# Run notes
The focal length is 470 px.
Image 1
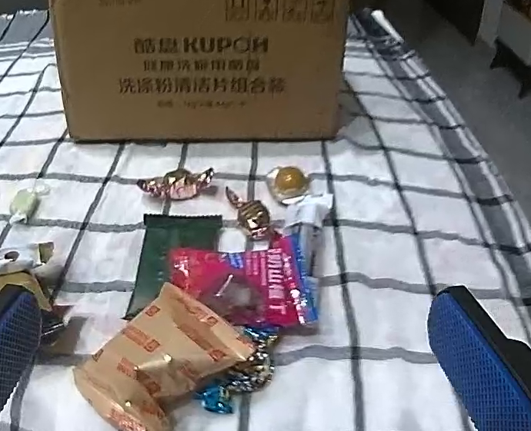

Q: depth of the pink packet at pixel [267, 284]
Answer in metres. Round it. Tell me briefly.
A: Somewhere near 0.26 meters.
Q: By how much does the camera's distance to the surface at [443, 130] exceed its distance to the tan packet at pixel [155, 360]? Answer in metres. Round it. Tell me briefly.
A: Something like 0.23 meters.
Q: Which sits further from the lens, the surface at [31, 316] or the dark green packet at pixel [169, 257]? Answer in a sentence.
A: The dark green packet at pixel [169, 257] is deeper.
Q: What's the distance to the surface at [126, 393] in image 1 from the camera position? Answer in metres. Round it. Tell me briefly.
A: Roughly 0.20 meters from the viewpoint.
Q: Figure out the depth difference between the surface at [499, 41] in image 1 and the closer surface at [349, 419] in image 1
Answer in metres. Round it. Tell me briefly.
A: Just about 2.02 meters.
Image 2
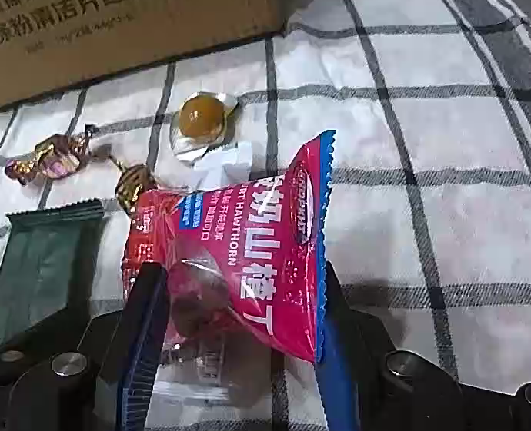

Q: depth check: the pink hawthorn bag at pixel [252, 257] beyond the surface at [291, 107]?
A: no
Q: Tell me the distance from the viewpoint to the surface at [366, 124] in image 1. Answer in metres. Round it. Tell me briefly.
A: 0.44 meters.
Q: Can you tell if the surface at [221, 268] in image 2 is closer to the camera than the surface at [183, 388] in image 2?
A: yes
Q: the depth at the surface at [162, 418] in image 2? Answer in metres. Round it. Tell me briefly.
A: Roughly 0.16 meters from the viewpoint.
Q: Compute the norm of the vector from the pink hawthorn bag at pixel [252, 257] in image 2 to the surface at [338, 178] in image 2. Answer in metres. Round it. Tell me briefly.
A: Just about 0.10 meters.
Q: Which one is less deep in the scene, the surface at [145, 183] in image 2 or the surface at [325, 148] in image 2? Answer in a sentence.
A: It's the surface at [325, 148] in image 2.
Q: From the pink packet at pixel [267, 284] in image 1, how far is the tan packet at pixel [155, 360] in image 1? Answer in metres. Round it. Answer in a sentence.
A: They're about 0.08 meters apart.
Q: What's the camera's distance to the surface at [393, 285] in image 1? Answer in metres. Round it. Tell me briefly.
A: Estimated at 0.30 meters.
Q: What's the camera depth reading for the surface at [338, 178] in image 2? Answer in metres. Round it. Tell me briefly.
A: Looks like 0.20 meters.
